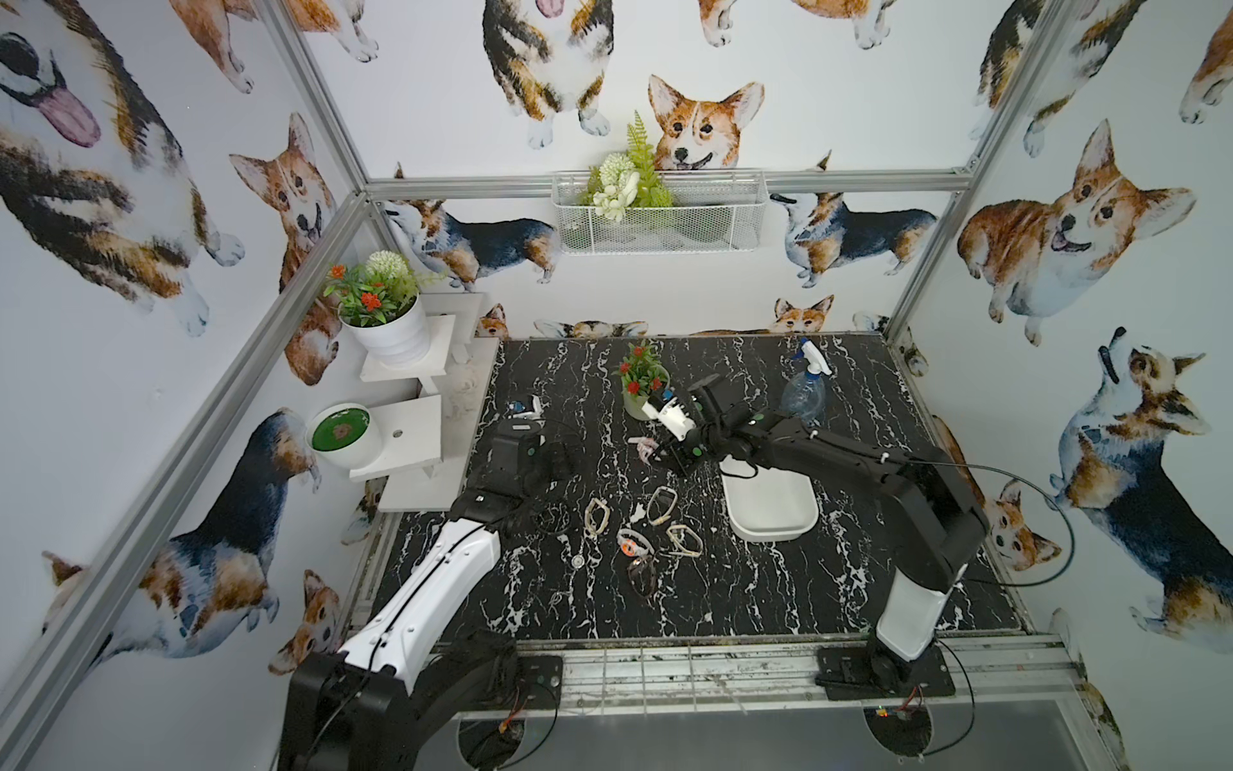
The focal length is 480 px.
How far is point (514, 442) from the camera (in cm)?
61.3
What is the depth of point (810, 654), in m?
0.791
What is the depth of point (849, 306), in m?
1.230
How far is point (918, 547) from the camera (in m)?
0.486
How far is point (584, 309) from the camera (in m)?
1.223
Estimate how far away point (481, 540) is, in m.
0.544
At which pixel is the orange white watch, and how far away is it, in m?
(632, 544), 0.868 m
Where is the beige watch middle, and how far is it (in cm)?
(661, 504), 94.8 cm
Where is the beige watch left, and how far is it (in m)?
(589, 524), 0.916 m
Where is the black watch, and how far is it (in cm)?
(643, 571), 86.7 cm
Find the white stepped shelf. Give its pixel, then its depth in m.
(412, 441), 0.860 m
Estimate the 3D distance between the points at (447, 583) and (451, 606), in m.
0.026
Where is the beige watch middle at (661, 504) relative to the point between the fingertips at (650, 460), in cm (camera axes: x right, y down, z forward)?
2.2, 9.9, 6.8
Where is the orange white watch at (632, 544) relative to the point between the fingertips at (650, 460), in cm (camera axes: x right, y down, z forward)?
-3.3, 15.0, -1.3
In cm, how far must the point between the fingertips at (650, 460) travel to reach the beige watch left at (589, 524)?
17.7
